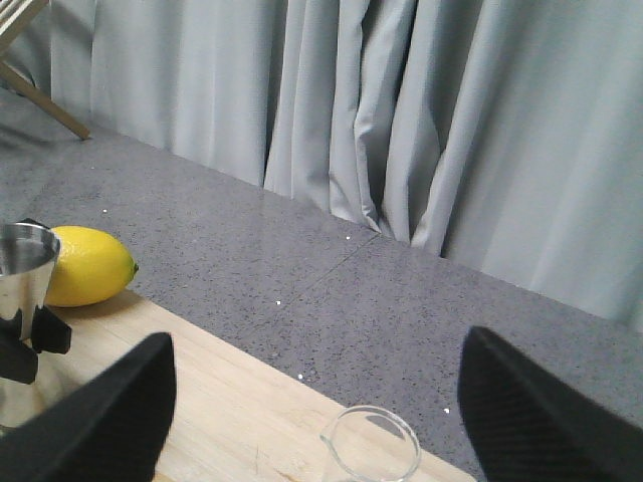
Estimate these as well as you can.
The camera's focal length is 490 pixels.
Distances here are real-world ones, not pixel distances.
straight-line distance pixel (615, 297) to pixel (621, 266): 3.9 centimetres
spatial distance pixel (214, 46) to pixel (520, 313): 54.8 centimetres
distance camera to pixel (243, 143): 74.5 centimetres
more distant: pixel (71, 431) or pixel (520, 313): pixel (520, 313)
distance from camera to pixel (621, 266): 54.1 centimetres
front-most of pixel (214, 46), pixel (393, 31): pixel (393, 31)
distance camera to pixel (615, 297): 55.6 centimetres
